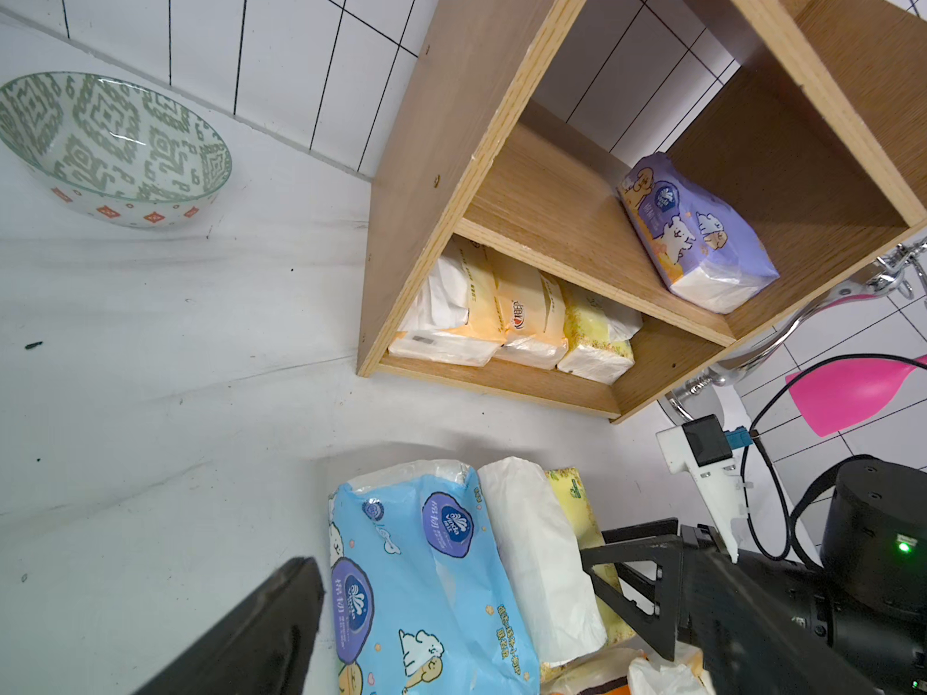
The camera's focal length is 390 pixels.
Lining my fingers up with the patterned bowl at (x=132, y=160) takes a sideways move of 11.1 inches to the left.
Lining my fingers up with the light blue pack at (x=430, y=628) takes a sideways move of 1.3 inches to the left.
The approach depth from the fingertips to the patterned bowl at (x=132, y=160) is about 10.7 inches.
